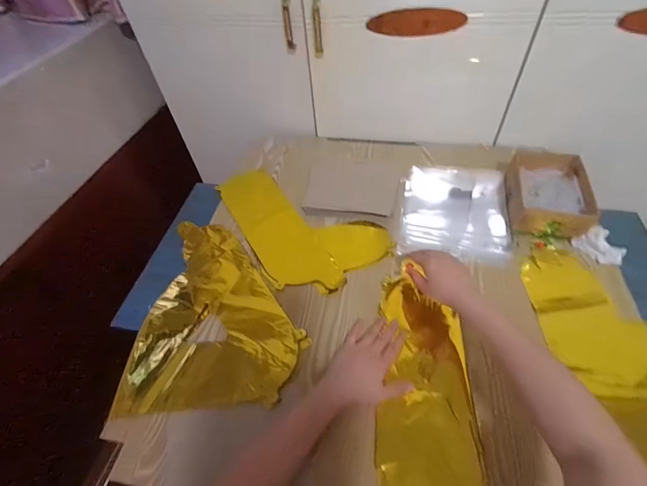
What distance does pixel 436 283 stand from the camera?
50.7 centimetres

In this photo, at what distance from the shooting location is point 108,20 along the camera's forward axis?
933 millimetres

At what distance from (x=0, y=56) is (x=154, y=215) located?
0.683 m

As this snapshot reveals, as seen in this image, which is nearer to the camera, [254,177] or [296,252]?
[296,252]

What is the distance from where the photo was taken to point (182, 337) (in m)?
0.572

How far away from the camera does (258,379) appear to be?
1.687ft

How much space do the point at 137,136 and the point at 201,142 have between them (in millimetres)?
186

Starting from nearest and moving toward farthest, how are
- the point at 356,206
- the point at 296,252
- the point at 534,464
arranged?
the point at 534,464 < the point at 296,252 < the point at 356,206

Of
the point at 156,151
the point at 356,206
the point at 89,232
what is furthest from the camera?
the point at 156,151

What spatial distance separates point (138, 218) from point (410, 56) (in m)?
0.904

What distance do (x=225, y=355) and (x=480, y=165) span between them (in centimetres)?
72.5

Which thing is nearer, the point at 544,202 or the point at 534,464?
the point at 534,464

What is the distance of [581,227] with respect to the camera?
597mm

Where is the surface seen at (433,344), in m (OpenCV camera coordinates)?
(0.181, 0.166, 0.548)

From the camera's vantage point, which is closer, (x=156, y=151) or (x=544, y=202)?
(x=544, y=202)

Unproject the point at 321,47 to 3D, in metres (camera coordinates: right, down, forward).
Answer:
(-0.004, -0.433, 0.739)

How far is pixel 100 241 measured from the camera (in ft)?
3.181

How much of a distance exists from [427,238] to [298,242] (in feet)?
0.854

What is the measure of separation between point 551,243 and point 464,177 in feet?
0.762

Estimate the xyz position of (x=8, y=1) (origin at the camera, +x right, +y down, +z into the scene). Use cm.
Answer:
(-101.0, -77.3, 106.8)

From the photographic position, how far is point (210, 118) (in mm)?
1077

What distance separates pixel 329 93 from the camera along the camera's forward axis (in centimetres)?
83.9

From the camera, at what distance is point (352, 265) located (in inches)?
25.24
